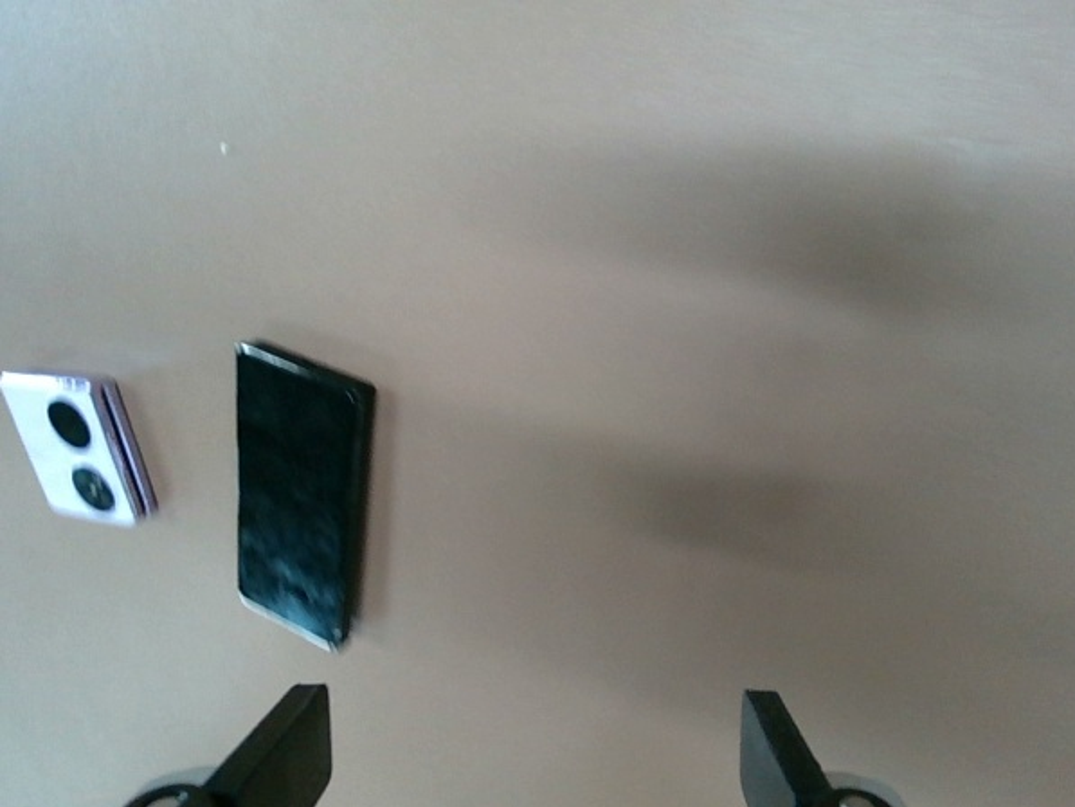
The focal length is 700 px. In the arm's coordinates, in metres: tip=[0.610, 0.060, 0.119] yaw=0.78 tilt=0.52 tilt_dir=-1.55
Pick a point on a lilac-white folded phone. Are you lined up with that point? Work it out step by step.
Lilac-white folded phone: at (78, 449)
Going straight down, the gripper lands at: (675, 460)
Offset right in the picture ≈ -0.336 m
Offset up in the picture ≈ -0.043 m
Picture right, in the arm's axes = (cos(yaw), sin(yaw)) = (cos(0.78), sin(0.78)) = (0.711, 0.703)
Picture up, in the arm's axes = (-sin(yaw), cos(yaw)) = (-0.703, 0.711)
Move = offset right × picture right + offset up × picture up = -0.336 × (0.711, 0.703) + (-0.043) × (-0.703, 0.711) = (-0.209, -0.267) m
Target = tip + move = (0.610, 0.060) + (-0.209, -0.267) = (0.401, -0.207) m
Distance to move = √((-0.209)² + (-0.267)²) = 0.339 m
Lined up (within 0.02 m)? 0.339 ≥ 0.02, so no
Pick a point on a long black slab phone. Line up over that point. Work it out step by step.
Long black slab phone: at (301, 498)
Going straight down, the gripper lands at: (675, 460)
Offset right in the picture ≈ -0.184 m
Offset up in the picture ≈ -0.047 m
Picture right, in the arm's axes = (cos(yaw), sin(yaw)) = (cos(0.78), sin(0.78)) = (0.711, 0.703)
Picture up, in the arm's axes = (-sin(yaw), cos(yaw)) = (-0.703, 0.711)
Move = offset right × picture right + offset up × picture up = -0.184 × (0.711, 0.703) + (-0.047) × (-0.703, 0.711) = (-0.098, -0.163) m
Target = tip + move = (0.610, 0.060) + (-0.098, -0.163) = (0.512, -0.103) m
Distance to move = √((-0.098)² + (-0.163)²) = 0.190 m
Lined up already (within 0.02 m)? 0.190 ≥ 0.02, so no
